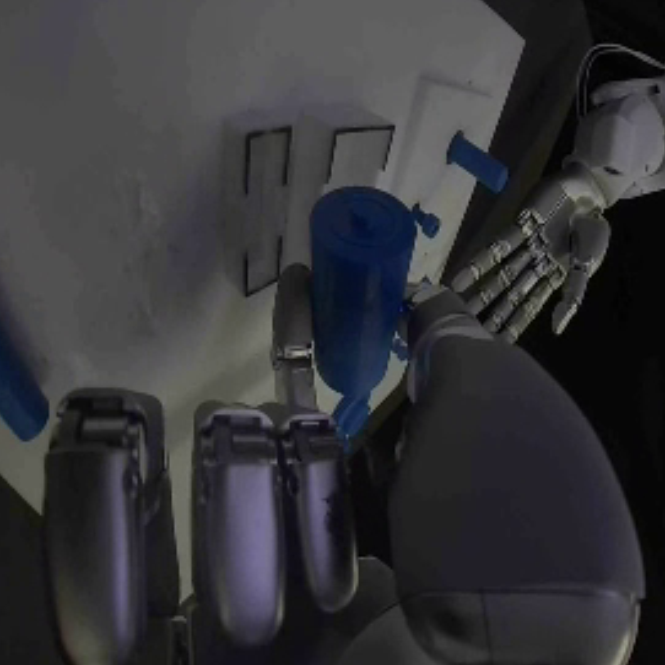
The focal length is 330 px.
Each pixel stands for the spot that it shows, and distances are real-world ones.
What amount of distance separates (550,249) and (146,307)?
37.5cm

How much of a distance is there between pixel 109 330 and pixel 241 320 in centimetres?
7.2

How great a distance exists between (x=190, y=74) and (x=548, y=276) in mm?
361

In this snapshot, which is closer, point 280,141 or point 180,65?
point 180,65

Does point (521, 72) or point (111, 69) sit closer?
point (111, 69)

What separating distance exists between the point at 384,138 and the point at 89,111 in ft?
0.488

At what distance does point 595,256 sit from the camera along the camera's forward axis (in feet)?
0.880

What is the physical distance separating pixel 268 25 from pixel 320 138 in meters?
0.053

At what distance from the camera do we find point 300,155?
147mm

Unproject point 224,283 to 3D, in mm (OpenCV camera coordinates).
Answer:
(-52, -20, 156)

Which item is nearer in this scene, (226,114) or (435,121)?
(226,114)

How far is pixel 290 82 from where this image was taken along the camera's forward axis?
0.124 metres

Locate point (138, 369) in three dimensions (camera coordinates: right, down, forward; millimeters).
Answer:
(-91, 12, 140)

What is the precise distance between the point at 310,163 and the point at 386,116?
0.184ft

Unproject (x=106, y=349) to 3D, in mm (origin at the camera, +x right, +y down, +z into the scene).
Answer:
(-96, 4, 122)

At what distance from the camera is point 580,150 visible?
11.80 inches

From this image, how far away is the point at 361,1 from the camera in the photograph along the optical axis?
0.123 meters

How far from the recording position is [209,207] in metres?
0.129

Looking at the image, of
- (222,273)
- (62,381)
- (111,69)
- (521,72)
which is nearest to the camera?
(111,69)

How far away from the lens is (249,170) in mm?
132

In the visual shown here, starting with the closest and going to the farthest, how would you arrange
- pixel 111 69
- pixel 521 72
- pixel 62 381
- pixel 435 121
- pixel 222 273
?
pixel 111 69 → pixel 62 381 → pixel 222 273 → pixel 435 121 → pixel 521 72

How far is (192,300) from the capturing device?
0.481ft

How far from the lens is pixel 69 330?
0.346 feet
